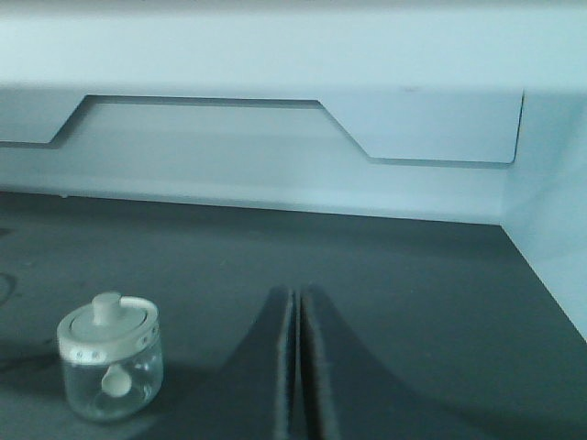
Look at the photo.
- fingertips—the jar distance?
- 29.7 centimetres.
